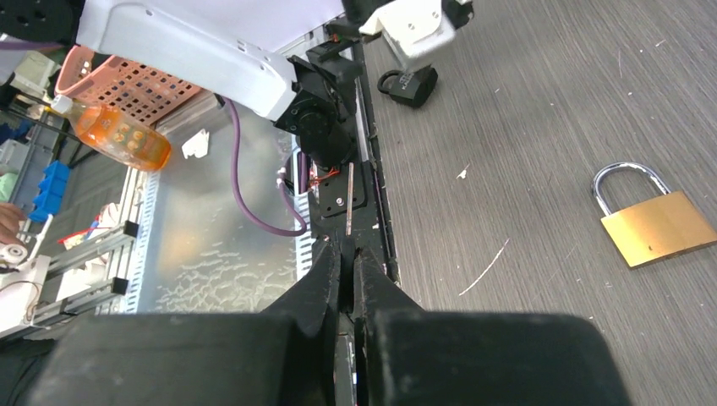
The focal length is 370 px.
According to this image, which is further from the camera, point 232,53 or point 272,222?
point 272,222

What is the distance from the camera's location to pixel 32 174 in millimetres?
2989

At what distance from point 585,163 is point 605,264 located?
107mm

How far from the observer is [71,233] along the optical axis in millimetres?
2555

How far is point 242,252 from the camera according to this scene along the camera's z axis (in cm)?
55.8

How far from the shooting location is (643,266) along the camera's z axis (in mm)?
320

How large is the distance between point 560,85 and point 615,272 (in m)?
0.223

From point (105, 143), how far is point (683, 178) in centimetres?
83.9

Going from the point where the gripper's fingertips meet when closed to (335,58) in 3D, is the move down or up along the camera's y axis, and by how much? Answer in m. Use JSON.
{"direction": "up", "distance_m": 0.163}

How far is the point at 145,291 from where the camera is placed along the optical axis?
0.632m

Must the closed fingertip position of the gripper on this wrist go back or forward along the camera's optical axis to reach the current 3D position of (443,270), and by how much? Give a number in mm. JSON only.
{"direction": "forward", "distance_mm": 256}

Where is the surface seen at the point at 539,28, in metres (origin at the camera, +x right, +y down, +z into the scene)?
(0.239, -0.232, 0.468)

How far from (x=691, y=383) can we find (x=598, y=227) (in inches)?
5.43

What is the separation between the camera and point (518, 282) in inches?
14.33

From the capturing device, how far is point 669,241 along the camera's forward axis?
0.306 meters

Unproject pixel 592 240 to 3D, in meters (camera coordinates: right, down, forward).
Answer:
(0.228, 0.032, 0.348)

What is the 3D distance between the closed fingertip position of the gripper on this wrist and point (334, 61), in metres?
0.262

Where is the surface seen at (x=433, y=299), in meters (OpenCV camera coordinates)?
(0.086, 0.100, 0.398)

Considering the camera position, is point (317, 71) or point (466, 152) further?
point (466, 152)

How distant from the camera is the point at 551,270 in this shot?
0.354m

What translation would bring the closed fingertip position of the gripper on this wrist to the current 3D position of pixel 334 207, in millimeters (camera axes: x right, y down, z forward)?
(-24, -18, 349)

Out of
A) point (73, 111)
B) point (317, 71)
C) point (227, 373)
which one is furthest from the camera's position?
point (73, 111)

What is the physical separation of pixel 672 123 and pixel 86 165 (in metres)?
3.556

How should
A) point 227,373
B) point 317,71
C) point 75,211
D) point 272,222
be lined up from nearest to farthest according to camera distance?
point 227,373 < point 317,71 < point 272,222 < point 75,211

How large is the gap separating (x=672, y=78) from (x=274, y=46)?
2.067ft

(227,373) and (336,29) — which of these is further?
(336,29)

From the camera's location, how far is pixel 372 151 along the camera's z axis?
53.8 centimetres
